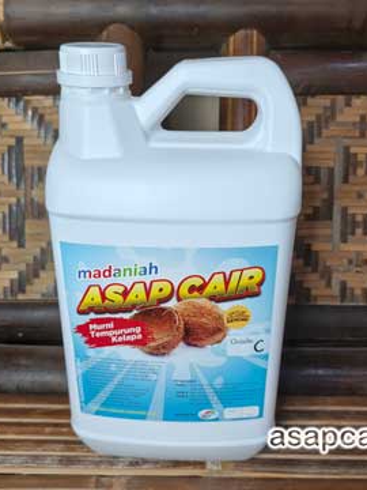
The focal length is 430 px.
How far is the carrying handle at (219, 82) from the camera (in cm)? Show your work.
Opposite edges: (134, 101), (300, 122)
Physical size ≈ 12.0 cm
Size in the image = sqrt((300 - 134)^2 + (122 - 101)^2) = 167 px
Depth = focal length * physical size / size in the image = 430 * 12.0 / 167 = 30.9 cm
